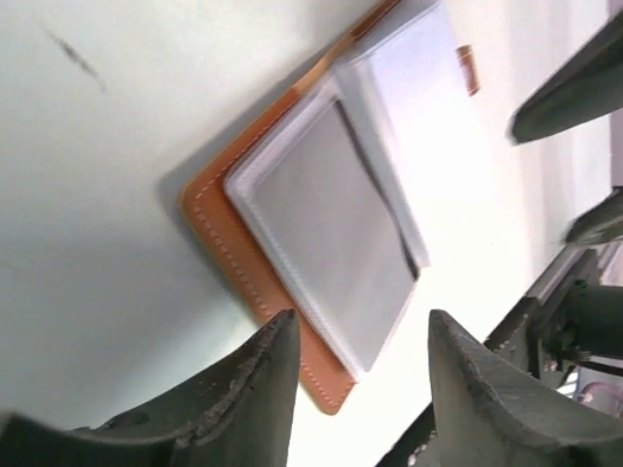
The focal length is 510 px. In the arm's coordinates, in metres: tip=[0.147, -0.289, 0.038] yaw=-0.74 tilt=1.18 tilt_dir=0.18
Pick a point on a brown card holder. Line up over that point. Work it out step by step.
Brown card holder: at (213, 218)
Where the gripper would land: (280, 312)
Error right in the picture ≈ -0.031 m
Error up in the picture ≈ 0.030 m
Picture right, in the arm's axes = (cos(yaw), sin(yaw)) = (cos(-0.74), sin(-0.74)) = (0.738, -0.674)
Picture up, in the arm's axes = (-sin(yaw), cos(yaw)) = (0.674, 0.738)
Move = error right × picture right + error up × picture up = -0.031 × (0.738, -0.674) + 0.030 × (0.674, 0.738) = (-0.003, 0.043) m
New position = tip + move = (0.147, -0.289) + (-0.003, 0.043) = (0.144, -0.246) m
Distance to move = √((-0.003)² + 0.043²) = 0.043 m
Lined up before the move (within 0.02 m)? 0.043 ≥ 0.02, so no
